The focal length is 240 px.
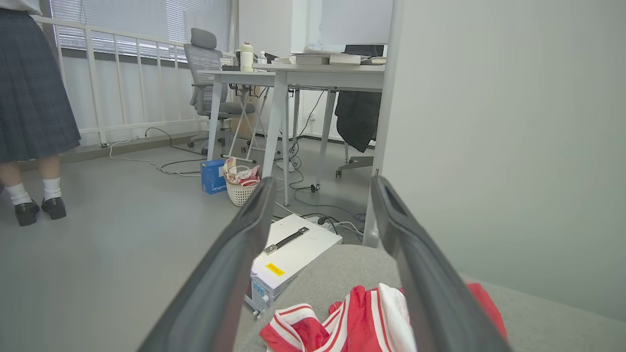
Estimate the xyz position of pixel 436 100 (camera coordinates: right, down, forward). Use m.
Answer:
(0.306, -0.164, 0.578)

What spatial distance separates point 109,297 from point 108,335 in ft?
0.53

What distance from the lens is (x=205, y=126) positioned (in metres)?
2.99

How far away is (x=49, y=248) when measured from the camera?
0.96 m

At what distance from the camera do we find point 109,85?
2.03 metres

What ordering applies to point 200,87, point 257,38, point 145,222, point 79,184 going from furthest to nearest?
point 257,38 > point 200,87 > point 79,184 > point 145,222

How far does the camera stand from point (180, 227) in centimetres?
116.5

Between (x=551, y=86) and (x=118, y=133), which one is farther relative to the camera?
(x=118, y=133)

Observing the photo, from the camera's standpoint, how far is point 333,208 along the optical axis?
143.8 centimetres

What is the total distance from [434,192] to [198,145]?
2518 millimetres

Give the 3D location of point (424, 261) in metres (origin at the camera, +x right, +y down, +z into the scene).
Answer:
(0.031, 0.026, 0.065)

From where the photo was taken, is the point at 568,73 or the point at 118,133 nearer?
the point at 568,73

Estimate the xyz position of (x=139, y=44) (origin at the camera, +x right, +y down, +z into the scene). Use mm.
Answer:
(-1588, -1138, 2135)

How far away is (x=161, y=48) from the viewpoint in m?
2.32

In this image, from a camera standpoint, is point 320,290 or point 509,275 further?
point 509,275

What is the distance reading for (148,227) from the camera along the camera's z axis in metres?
1.15

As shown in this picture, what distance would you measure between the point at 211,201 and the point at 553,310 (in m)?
1.46

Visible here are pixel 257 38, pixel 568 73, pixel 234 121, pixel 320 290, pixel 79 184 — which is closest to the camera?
pixel 320 290

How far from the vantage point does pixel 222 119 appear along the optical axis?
2.48 metres

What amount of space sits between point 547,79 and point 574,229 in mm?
327

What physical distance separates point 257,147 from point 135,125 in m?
1.20

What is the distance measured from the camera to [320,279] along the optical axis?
16.36 inches

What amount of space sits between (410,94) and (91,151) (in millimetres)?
2567
